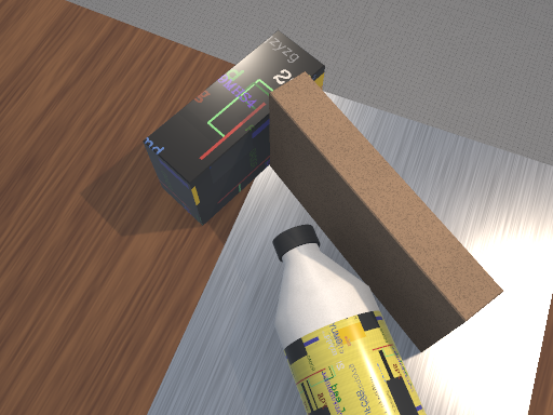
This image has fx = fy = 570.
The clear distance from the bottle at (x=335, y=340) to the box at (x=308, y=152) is 1.1 cm.
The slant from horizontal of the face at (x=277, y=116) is 90°.
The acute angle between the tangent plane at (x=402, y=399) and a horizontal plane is 34°.
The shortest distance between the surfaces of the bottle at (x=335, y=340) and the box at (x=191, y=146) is 5.5 cm.
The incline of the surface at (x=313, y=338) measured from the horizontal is 30°.
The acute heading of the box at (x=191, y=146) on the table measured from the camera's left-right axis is 46°.
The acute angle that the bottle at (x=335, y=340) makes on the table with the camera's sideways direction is 70°.
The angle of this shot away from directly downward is 24°.
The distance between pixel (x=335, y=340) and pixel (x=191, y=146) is 15.3 cm.
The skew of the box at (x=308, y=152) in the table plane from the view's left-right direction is 54°.
